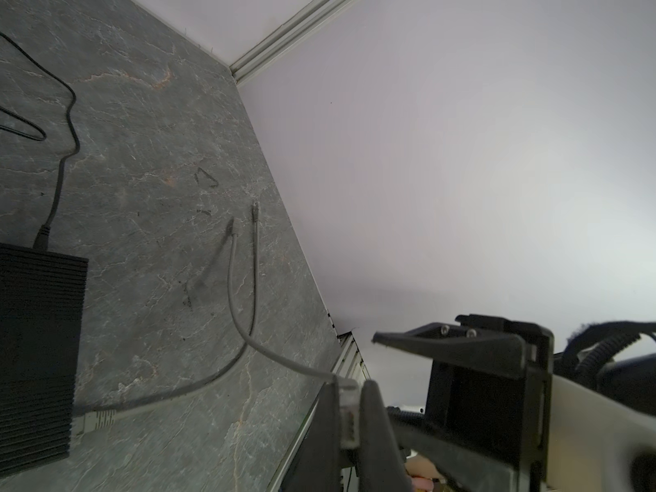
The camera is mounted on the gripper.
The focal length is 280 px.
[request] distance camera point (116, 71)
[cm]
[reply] 38.6
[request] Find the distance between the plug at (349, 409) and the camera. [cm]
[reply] 8.0
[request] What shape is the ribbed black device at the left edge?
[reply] It looks like a rectangular box, partly cut off by the edge of the photo.
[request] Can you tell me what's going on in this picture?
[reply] A black gripper holds the end of a grey cable above a grey, veined surface, with a ribbed black box and other cables lying nearby and a pale wall behind.
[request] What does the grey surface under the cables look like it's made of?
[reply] It looks like stone or a marble-patterned material with pale veins.
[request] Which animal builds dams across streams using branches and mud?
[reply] The beaver
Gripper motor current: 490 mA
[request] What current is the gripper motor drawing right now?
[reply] 490 mA
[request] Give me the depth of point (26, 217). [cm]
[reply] 25.0
